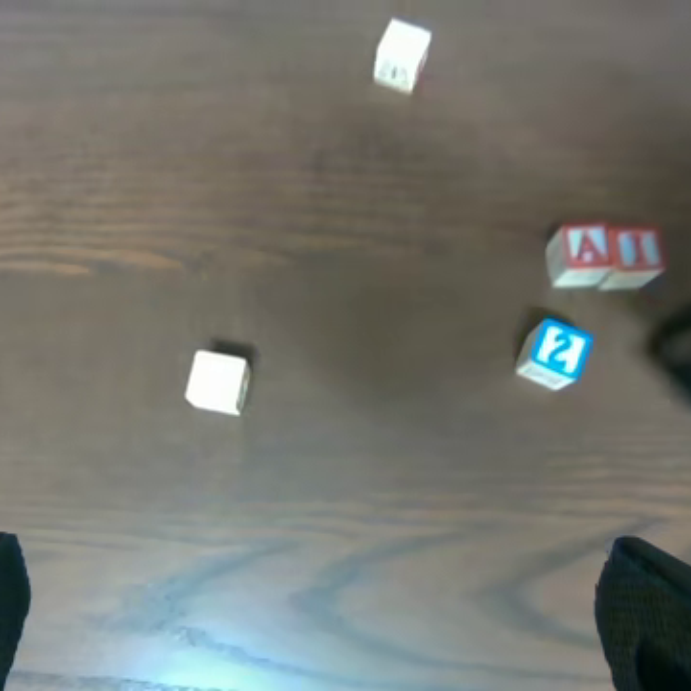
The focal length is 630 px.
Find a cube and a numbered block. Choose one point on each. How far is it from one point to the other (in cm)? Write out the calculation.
Cube: at (555, 352), depth: about 36.9 cm
Numbered block: at (217, 384), depth: about 37.1 cm
Gap across the image: about 20.1 cm
Depth gap = 37.1 - 36.9 = 0.2 cm
Distance = sqrt(gap across the image^2 + depth gap^2) = sqrt(20.1^2 + 0.2^2) = 20.1 cm
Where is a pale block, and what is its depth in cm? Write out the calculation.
Pixel: (636, 240)
Edge pixels: (632, 227), (632, 288)
Apparent size = 288 - 227 = 61 px
True size: about 3.9 cm
Distance = focal length * true size / apparent size = 630 * 3.9 / 61 = 40.3 cm
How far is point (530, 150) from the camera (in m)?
0.441
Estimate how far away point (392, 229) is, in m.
0.427
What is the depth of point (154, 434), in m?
0.393
